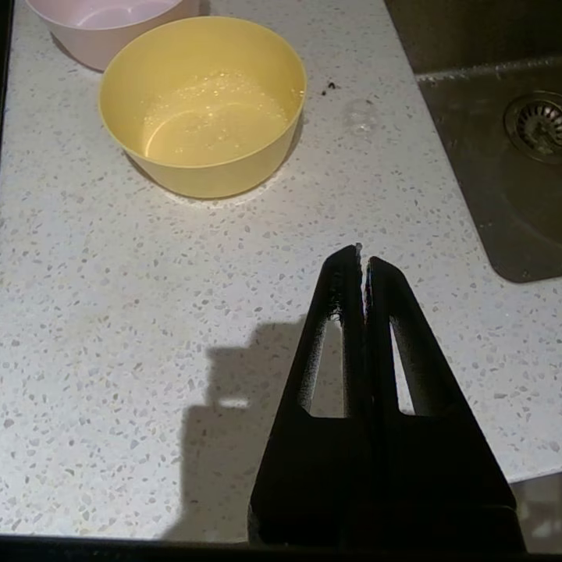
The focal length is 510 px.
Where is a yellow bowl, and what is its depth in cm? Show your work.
Location: (201, 88)
Edges: (143, 34), (277, 168)
Span in pixels = √((277 - 143)² + (168 - 34)²) = 190 px
Actual span ≈ 11.9 cm
Depth = focal length · actual span / span in pixels = 510 · 11.9 / 190 = 31.9 cm
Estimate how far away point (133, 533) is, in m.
0.24
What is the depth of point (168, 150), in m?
0.32
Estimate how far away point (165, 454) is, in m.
0.25
